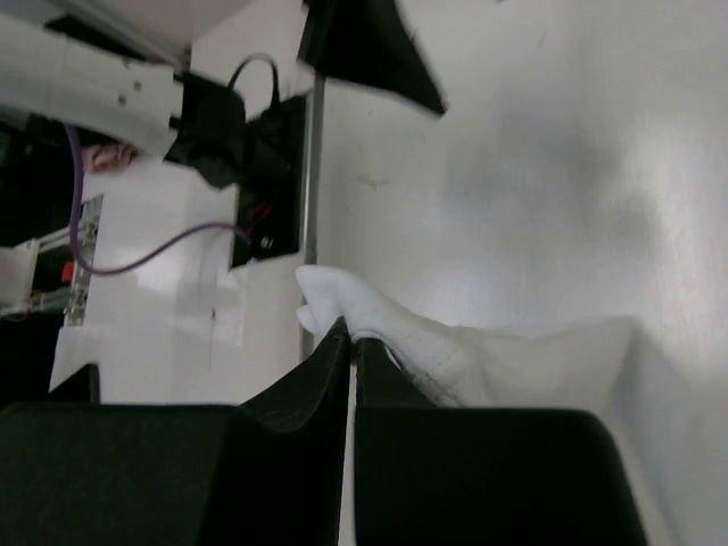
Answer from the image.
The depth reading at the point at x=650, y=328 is 0.294 m.
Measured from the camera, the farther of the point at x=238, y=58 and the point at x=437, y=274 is the point at x=238, y=58.
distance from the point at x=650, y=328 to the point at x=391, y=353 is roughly 0.246 m
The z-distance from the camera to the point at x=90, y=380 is 0.670 m.
